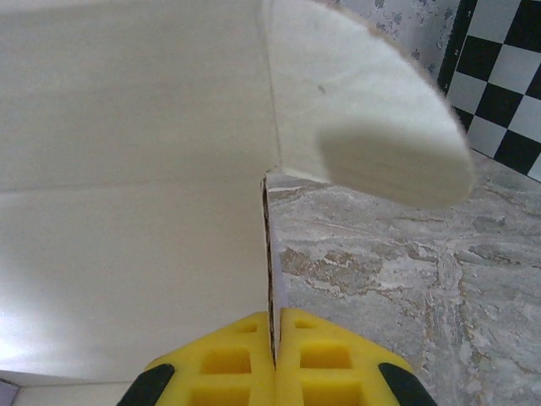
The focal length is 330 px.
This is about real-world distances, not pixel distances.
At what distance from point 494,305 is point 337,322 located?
125 mm

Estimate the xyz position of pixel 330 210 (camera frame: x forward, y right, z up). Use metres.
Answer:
(0.345, 0.061, -0.007)

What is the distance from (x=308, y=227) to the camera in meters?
0.33

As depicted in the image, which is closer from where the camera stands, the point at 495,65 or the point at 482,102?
the point at 495,65

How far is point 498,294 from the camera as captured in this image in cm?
26.4

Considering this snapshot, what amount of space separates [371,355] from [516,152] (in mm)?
400

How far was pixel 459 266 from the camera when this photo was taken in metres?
0.29

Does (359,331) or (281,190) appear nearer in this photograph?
(359,331)

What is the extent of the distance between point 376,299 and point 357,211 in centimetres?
10.1

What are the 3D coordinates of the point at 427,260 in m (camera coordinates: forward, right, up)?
(0.291, 0.138, -0.051)

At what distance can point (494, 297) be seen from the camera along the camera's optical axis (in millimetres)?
263

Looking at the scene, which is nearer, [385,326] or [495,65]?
[385,326]

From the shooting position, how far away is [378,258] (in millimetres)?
296

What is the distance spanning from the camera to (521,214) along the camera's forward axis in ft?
1.07

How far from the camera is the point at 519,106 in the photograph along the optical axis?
0.34 metres

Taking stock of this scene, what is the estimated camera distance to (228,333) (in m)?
0.08

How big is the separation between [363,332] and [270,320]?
7.51 inches
